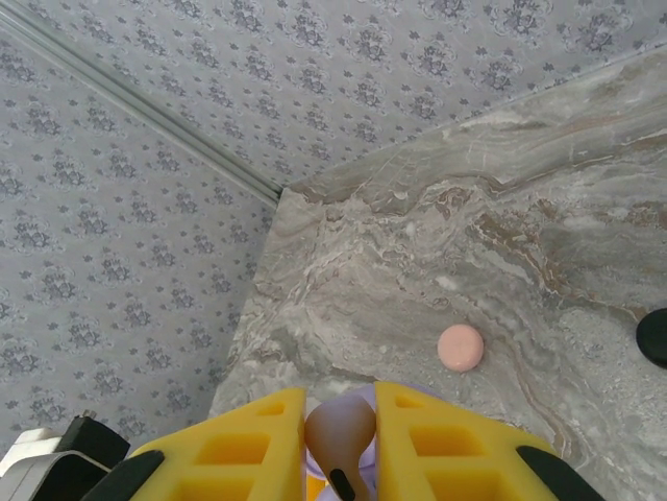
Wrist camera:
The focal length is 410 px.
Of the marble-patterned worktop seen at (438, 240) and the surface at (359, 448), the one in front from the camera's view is the surface at (359, 448).
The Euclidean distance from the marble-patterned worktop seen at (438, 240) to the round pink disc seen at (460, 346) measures 15.5cm.
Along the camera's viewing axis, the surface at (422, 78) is 57.1cm out.
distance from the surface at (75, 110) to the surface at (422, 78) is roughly 57.5cm
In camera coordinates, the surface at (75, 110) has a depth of 68.4cm.
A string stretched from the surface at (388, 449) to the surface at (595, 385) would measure 35.7cm.
